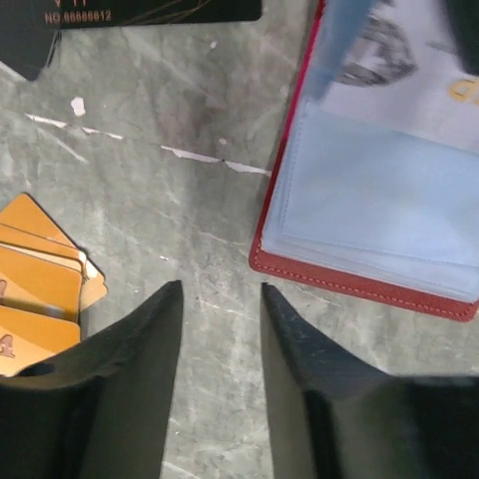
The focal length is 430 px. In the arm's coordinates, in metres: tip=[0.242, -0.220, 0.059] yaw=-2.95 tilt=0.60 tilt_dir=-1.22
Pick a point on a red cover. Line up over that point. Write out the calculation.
Red cover: pixel (311, 274)
Spot straight below the gripper: (235, 251)
Offset right in the picture: about 0.034 m
Offset up in the picture: about -0.010 m
Picture right, in the arm's axes = (cos(yaw), sin(yaw)) = (cos(-2.95), sin(-2.95)) = (-0.982, -0.190)
Picture up, in the arm's axes = (-sin(yaw), cos(yaw)) = (0.190, -0.982)
Move = offset right * picture right + offset up * picture up = 0.034 * (-0.982, -0.190) + (-0.010) * (0.190, -0.982) = (-0.035, 0.003) m
Target = tip + move = (0.242, -0.220) + (-0.035, 0.003) = (0.207, -0.217) m
Distance to move = sqrt((-0.035)^2 + 0.003^2) = 0.035 m
Lined up before moving (within 0.02 m)? 0.035 >= 0.02, so no
